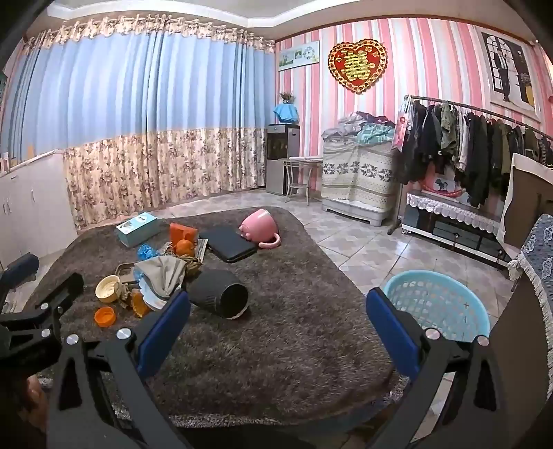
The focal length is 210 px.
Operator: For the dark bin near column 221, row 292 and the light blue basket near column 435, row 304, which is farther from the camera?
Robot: the light blue basket
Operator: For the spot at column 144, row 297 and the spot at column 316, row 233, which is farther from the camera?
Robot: the spot at column 316, row 233
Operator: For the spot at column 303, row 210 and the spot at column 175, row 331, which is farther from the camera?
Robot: the spot at column 303, row 210
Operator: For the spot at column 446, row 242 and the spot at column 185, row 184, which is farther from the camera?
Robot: the spot at column 185, row 184
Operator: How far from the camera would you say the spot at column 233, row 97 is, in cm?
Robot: approx. 250 cm
